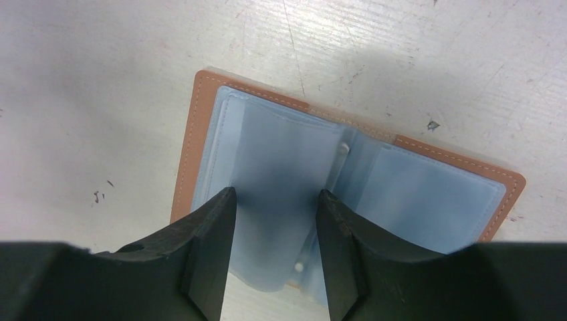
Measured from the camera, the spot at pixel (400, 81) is 13.0 cm away.
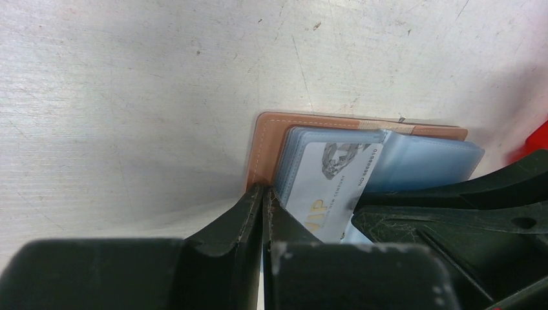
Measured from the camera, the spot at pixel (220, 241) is 7.5 cm away.
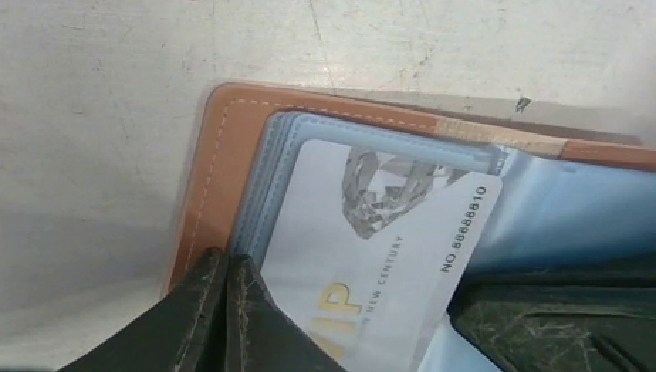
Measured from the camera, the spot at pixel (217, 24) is 12.3 cm away.
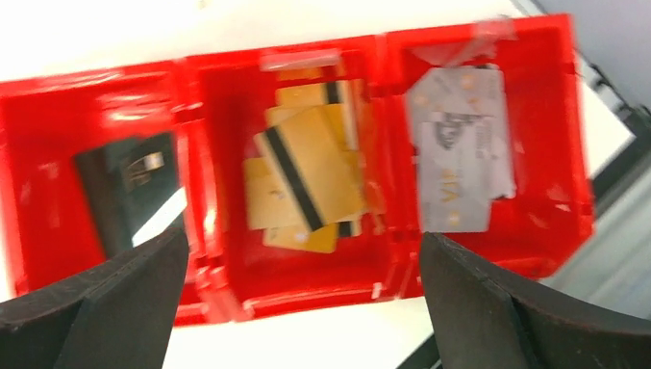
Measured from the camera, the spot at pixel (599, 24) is 34.4 cm away.
